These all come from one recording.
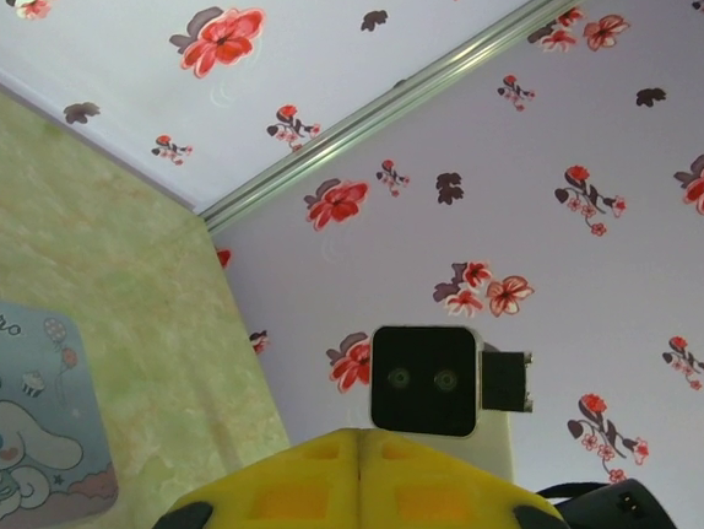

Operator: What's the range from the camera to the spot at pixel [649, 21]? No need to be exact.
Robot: The camera is 750mm from the spot at pixel [649, 21].
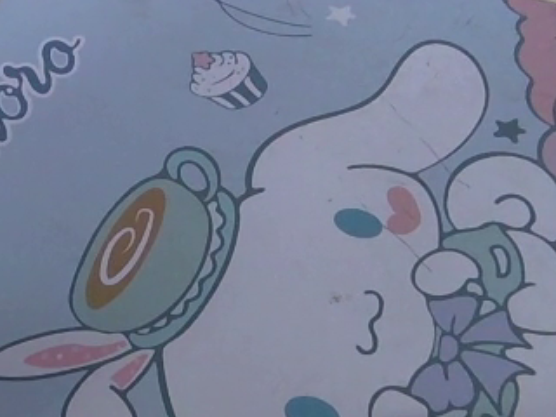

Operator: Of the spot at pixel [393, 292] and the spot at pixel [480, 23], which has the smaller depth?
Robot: The spot at pixel [393, 292] is closest.
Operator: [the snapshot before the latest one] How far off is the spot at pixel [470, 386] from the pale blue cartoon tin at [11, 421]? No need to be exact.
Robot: Just about 230mm.
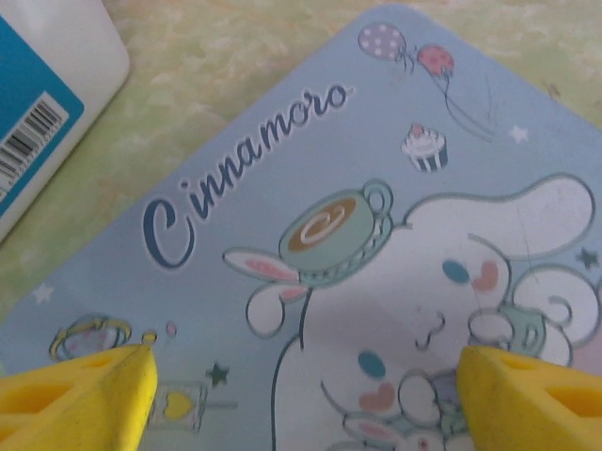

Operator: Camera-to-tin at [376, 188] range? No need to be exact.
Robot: Roughly 113mm.
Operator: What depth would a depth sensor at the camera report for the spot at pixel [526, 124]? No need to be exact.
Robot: Somewhere near 114mm.
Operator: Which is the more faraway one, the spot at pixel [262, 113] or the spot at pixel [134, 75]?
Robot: The spot at pixel [134, 75] is deeper.
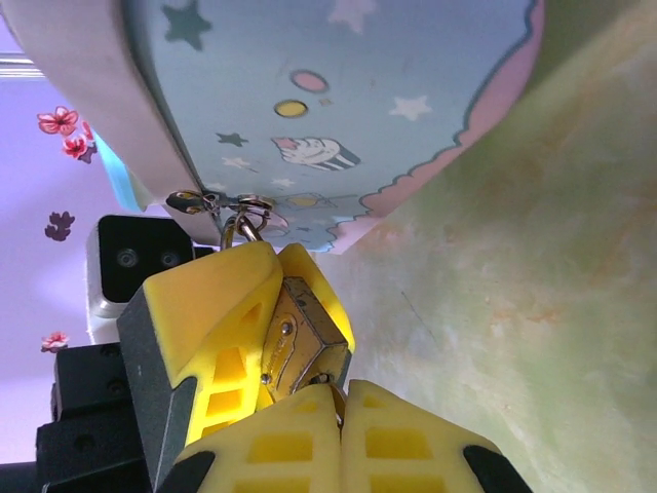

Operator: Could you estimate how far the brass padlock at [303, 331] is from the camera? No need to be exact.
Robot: About 95mm from the camera.
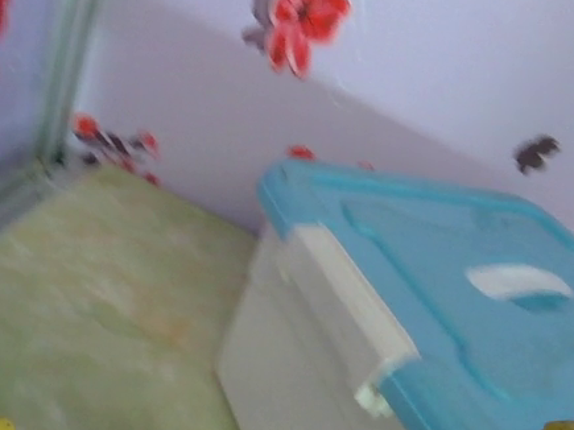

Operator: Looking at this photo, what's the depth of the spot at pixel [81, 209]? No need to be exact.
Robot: Roughly 507mm from the viewpoint.
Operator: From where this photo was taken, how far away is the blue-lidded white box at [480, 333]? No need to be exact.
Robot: 272mm.
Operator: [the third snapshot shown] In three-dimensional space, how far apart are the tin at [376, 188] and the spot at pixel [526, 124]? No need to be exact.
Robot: About 51mm apart.
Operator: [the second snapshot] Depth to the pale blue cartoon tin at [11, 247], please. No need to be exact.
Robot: Roughly 107mm.
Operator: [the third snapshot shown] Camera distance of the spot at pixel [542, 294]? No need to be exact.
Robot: Roughly 98mm from the viewpoint.
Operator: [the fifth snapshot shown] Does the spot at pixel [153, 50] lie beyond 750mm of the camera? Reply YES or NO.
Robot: NO
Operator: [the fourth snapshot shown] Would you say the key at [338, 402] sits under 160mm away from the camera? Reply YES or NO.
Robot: YES
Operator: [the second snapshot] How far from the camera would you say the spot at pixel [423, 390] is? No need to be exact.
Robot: 102mm.
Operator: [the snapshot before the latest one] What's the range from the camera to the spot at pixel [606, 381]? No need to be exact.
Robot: The spot at pixel [606, 381] sits about 94mm away.
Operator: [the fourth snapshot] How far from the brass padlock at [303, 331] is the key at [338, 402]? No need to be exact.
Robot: 20mm or so.
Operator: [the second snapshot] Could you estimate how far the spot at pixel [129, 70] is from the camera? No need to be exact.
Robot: About 129mm from the camera.
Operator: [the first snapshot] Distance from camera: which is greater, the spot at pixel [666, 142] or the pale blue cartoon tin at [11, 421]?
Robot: It would be the spot at pixel [666, 142].
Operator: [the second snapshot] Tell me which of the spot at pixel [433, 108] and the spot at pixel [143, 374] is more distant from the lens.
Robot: I think the spot at pixel [433, 108].
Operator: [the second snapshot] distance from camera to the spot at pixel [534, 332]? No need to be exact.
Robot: Depth: 108mm.
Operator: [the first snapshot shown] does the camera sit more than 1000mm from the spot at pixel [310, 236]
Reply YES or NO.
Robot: NO
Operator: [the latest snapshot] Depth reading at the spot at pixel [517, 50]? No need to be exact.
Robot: 482mm from the camera.
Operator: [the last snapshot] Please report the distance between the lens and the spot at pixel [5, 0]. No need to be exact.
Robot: I'd say 438mm.
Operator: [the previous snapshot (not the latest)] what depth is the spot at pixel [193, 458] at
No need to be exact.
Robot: Maybe 62mm.
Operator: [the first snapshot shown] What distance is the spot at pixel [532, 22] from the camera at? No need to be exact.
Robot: Close to 802mm.
